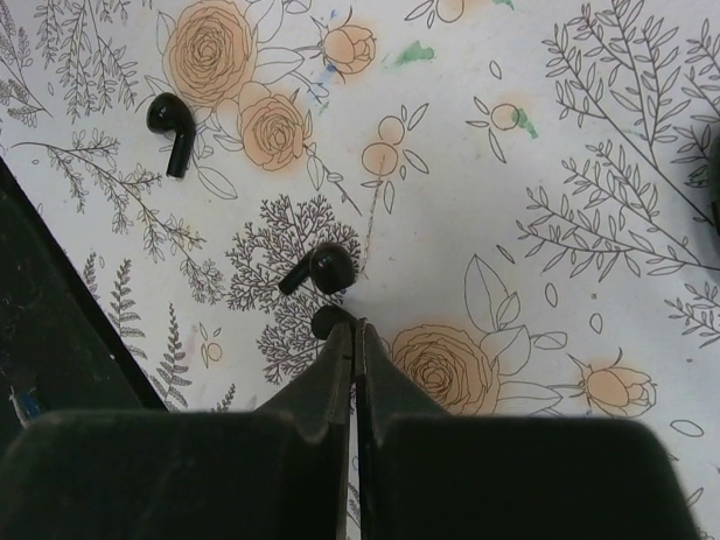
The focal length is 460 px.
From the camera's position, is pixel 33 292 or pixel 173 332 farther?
pixel 33 292

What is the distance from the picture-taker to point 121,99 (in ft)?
0.62

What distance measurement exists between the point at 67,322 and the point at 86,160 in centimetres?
7.9

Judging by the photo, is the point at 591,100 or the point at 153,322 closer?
the point at 591,100

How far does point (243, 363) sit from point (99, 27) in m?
0.15

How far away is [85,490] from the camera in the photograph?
3.1 cm

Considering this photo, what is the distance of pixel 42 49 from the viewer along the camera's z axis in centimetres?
20.1

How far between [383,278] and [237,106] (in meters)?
0.09

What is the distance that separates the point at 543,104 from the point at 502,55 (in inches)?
0.78

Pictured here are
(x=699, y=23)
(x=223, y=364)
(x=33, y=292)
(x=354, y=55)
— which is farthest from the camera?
(x=33, y=292)

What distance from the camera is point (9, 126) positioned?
21.3 cm

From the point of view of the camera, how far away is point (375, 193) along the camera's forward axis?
0.518 feet

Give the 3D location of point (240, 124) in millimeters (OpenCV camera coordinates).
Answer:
(-45, -55, 172)

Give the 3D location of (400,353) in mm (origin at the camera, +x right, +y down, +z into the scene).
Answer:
(14, 29, 161)

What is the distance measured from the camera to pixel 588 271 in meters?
0.14

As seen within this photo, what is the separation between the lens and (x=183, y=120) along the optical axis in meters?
0.17

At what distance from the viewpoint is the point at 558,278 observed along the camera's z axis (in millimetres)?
142
